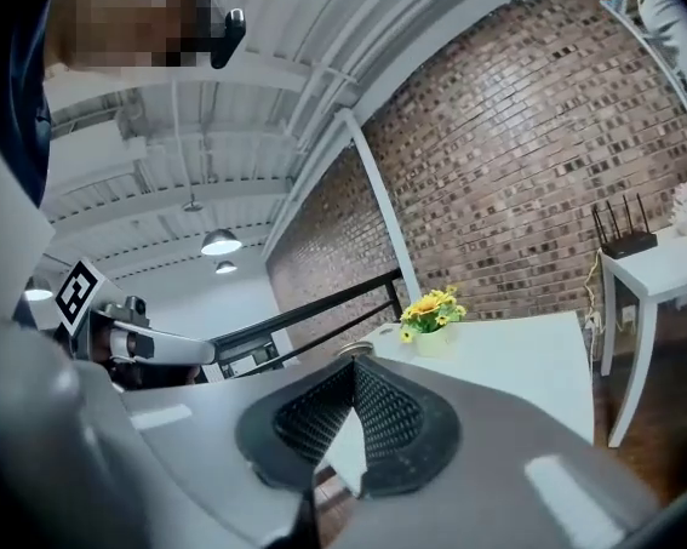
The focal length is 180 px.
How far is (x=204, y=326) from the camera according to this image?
429.1cm

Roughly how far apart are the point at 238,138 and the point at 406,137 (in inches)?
73.66

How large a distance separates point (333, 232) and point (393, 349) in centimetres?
182.1

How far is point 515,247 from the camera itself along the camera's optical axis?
30.89 inches

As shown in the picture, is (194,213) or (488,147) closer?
(488,147)

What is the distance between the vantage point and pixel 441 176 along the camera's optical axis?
3.365 feet

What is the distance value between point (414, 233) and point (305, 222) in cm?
189.6

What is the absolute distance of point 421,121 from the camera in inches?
38.88

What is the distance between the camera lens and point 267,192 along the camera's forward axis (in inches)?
102.58

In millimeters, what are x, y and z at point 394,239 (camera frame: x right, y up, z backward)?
(382, 265, -1323)

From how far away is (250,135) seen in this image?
1477 millimetres

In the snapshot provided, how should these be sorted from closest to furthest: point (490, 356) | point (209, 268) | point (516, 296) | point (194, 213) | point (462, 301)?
point (490, 356), point (516, 296), point (462, 301), point (194, 213), point (209, 268)

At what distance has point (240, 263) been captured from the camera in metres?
5.219

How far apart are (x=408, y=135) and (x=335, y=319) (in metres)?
2.494

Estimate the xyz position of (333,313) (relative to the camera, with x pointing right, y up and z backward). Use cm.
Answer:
(-15.2, -59.5, -277.5)

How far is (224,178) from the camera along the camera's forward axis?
7.324ft

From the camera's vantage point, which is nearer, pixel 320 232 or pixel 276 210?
pixel 320 232

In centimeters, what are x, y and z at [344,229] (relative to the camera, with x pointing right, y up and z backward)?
(1.0, 50.9, -203.1)

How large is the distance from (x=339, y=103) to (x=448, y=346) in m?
2.080

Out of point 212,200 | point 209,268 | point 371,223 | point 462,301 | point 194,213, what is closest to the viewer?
point 462,301

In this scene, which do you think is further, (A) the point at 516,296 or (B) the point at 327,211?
(B) the point at 327,211

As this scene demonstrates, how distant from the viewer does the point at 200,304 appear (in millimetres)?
4362

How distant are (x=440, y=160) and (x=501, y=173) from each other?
0.408 metres
